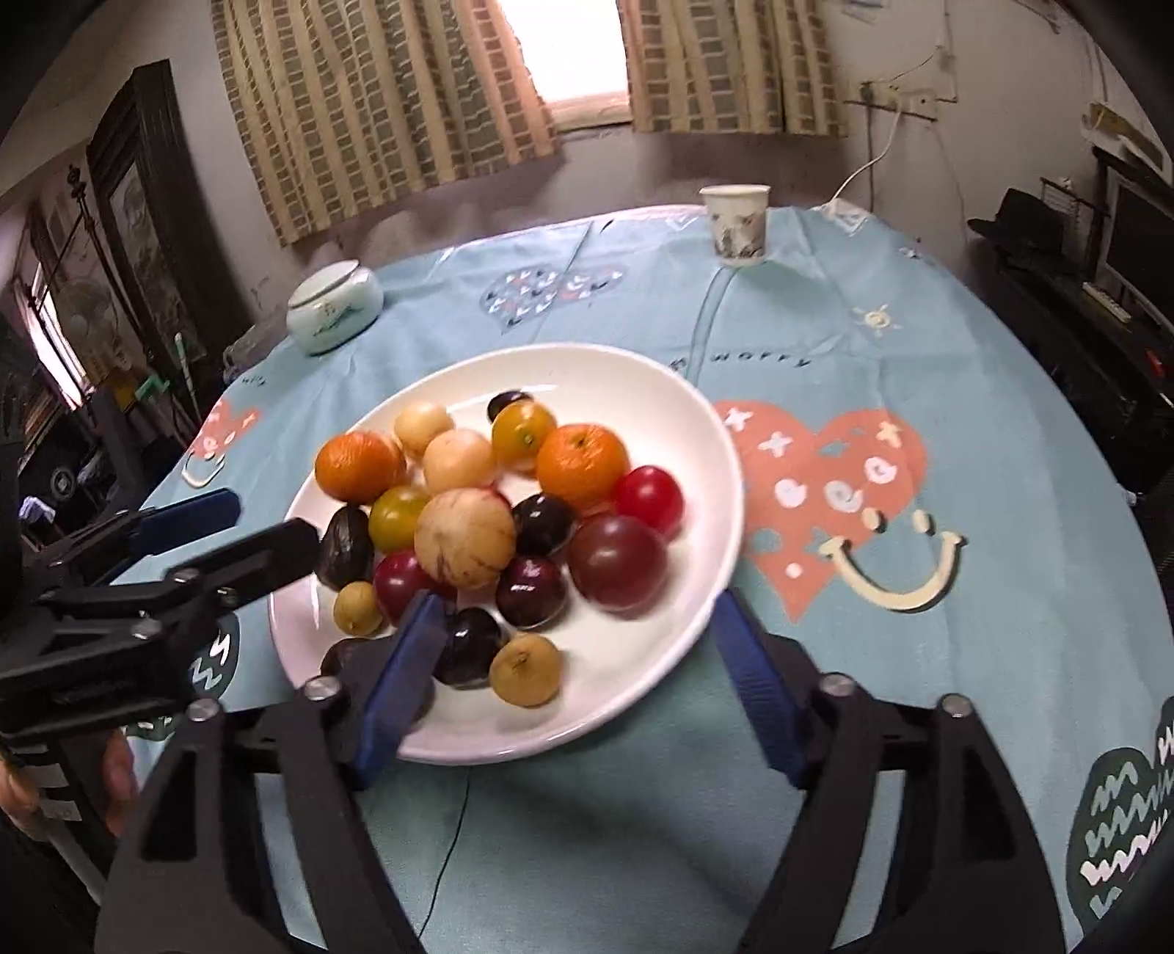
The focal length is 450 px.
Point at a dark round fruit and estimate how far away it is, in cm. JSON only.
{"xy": [532, 588], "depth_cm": 17.8}
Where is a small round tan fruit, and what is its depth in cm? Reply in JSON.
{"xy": [527, 667], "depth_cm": 15.4}
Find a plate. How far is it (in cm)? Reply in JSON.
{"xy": [613, 660], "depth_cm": 16.9}
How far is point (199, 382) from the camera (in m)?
1.24
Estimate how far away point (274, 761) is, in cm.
5.6
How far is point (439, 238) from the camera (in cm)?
107.8
